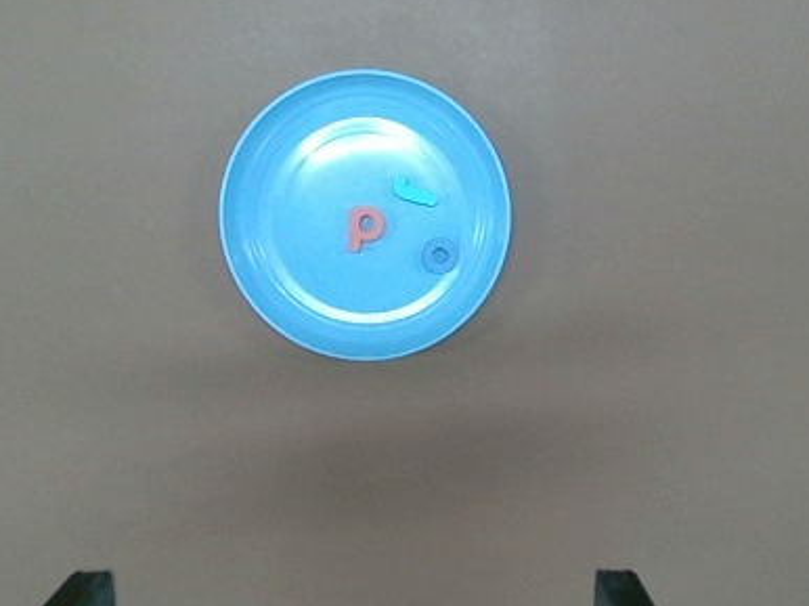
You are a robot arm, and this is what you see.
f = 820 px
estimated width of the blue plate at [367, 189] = 19.7 centimetres
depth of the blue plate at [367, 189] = 56.8 centimetres
